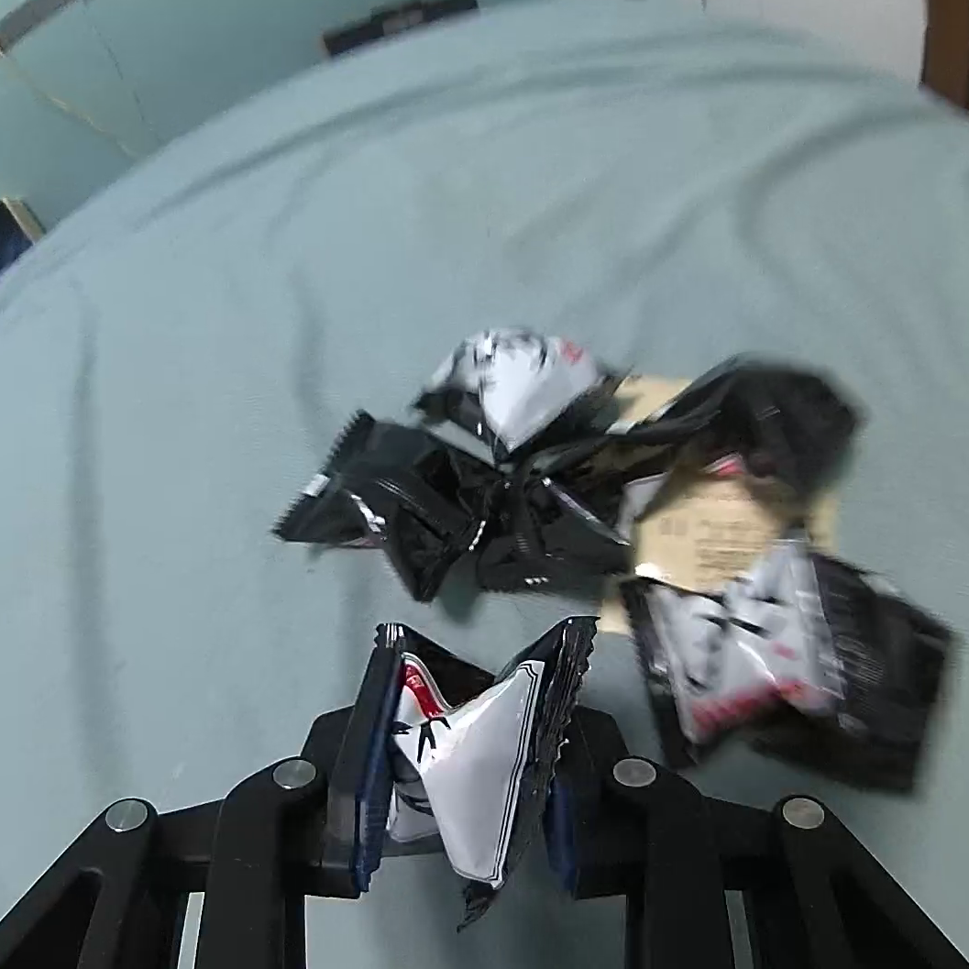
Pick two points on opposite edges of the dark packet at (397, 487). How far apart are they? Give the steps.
Real size ≈ 3.8 cm
Edge pixels: (372, 545), (423, 431)
Apparent size = √((423 - 372)² + (545 - 431)²) = 125 px
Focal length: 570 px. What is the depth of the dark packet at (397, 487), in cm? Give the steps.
Depth = focal length · real size / apparent size = 570 · 3.8 / 125 = 17.3 cm
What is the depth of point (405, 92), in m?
0.380
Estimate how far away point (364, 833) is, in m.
0.069
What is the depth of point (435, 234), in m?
0.261
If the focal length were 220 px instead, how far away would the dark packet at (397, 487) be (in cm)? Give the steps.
Depth = focal length · real size / apparent size = 220 · 3.8 / 125 = 6.7 cm
